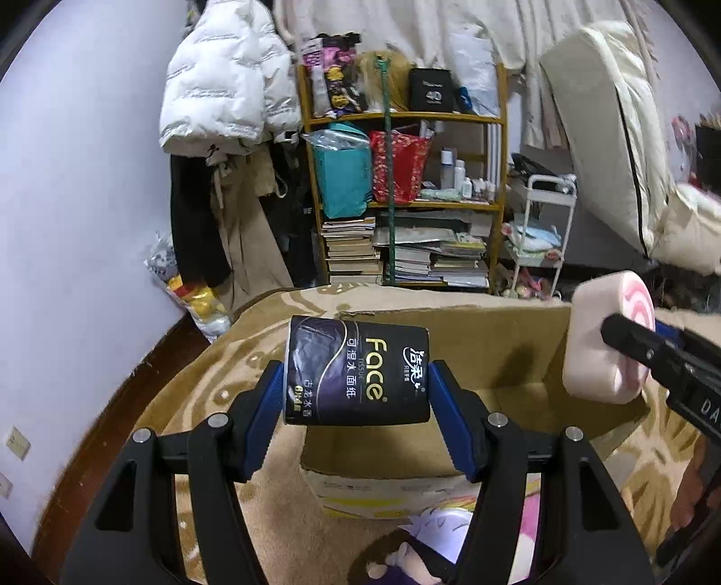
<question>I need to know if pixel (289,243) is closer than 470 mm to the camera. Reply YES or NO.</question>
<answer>NO</answer>
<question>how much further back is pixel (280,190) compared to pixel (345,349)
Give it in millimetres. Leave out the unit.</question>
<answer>889</answer>
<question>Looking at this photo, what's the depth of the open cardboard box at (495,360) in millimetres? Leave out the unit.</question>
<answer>252</answer>
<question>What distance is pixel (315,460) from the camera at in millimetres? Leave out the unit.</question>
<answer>123</answer>
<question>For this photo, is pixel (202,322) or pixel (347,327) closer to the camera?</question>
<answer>pixel (347,327)</answer>
